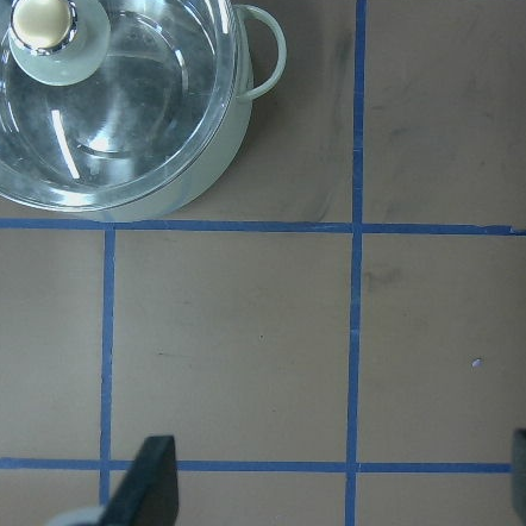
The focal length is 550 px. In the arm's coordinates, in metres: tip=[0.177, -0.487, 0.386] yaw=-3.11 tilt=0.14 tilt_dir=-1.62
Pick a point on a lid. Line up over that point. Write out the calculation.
Lid: pixel (75, 80)
Where the gripper would land: (309, 316)
Error right in the image ≈ -0.160 m
Error up in the image ≈ 0.179 m
Image right, in the arm's axes = (cos(yaw), sin(yaw)) = (cos(-3.11), sin(-3.11)) = (-1.000, -0.032)
Image up, in the arm's axes = (-sin(yaw), cos(yaw)) = (0.032, -1.000)
Move = error right · image right + error up · image up = -0.160 · (-1.000, -0.032) + 0.179 · (0.032, -1.000) = (0.166, -0.174) m
Target = tip + move = (0.177, -0.487) + (0.166, -0.174) = (0.343, -0.661) m
Distance to move = √(0.166² + (-0.174)²) = 0.240 m
Already lined up (within 0.02 m)? 0.240 ≥ 0.02, so no
